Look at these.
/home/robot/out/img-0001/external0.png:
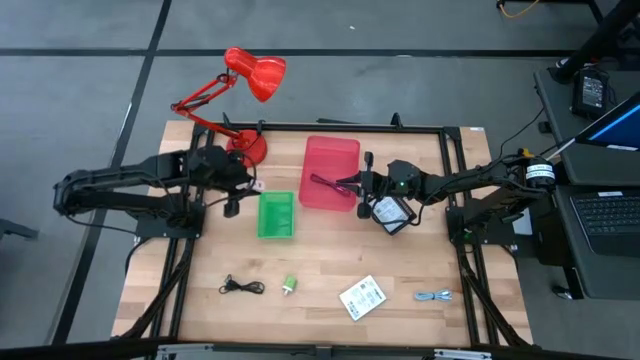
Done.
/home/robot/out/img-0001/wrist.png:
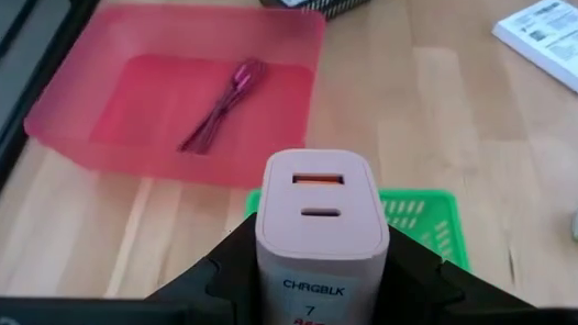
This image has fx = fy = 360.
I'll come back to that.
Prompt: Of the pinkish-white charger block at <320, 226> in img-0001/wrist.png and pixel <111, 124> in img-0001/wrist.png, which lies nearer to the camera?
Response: The pinkish-white charger block at <320, 226> in img-0001/wrist.png.

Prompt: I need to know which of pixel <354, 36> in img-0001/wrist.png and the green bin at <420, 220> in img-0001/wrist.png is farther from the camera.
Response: Pixel <354, 36> in img-0001/wrist.png is deeper.

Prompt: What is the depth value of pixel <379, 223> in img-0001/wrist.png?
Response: I'd say 2.9in.

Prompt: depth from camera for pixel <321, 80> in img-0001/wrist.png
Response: Estimated at 15.9in.

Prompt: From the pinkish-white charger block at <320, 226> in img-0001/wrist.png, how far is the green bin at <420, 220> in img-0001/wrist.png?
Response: They're about 9.3in apart.

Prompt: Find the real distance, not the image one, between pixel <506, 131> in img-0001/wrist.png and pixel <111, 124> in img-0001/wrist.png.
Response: Roughly 16.1in in a straight line.

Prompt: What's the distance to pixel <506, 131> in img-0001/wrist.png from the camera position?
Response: It's 14.2in away.

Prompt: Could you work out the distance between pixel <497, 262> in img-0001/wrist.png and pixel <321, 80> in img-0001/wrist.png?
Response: Somewhere around 9.6in.

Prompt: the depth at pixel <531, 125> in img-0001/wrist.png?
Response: Roughly 14.3in from the viewpoint.

